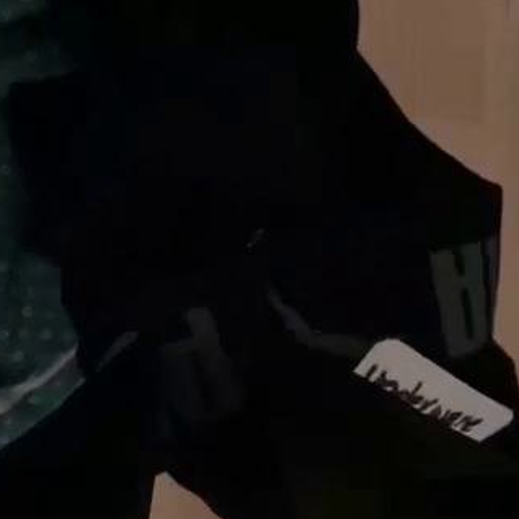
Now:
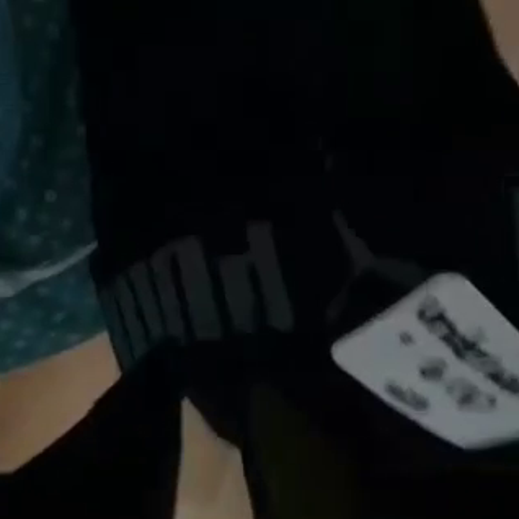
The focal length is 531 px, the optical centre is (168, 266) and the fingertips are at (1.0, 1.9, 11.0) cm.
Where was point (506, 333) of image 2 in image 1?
[443, 379]
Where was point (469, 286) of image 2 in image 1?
[407, 348]
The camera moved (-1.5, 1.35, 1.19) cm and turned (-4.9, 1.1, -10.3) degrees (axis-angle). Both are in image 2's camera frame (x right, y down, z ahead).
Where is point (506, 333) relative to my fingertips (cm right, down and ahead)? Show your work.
In image 1: (443, 379)
Lens distortion: small
With the camera's turn undone = (443, 379) rotated by (4.9, -1.1, 10.3) degrees = (406, 377)
Parallax in x = 406 − 506 = -100 px
Pixels from centre = 406 − 168 = 238 px
Depth = (focal length × move right − pixels from centre × move ahead) ÷ parallax = (531 × (-1.5) − 238 × 1.19) ÷ (-100) = (-796.5 − 283.22) ÷ (-100) = -1079.72 ÷ (-100) = 10.8 cm
Right of the camera = (x − centre x) × depth ÷ focal length = (506 − 168) × 10.8 ÷ 531 = 6.9 cm
Down from the camera = (y − centre y) × depth ÷ focal length = (333 − 266) × 10.8 ÷ 531 = 1.4 cm
Offset = (right, down, depth) − fingertips = (6.9, 1.4, 10.8) − (1.0, 1.9, 11.0) = (5.9, -0.5, -0.2) cm
Would the fingertips close on that exact spot? no
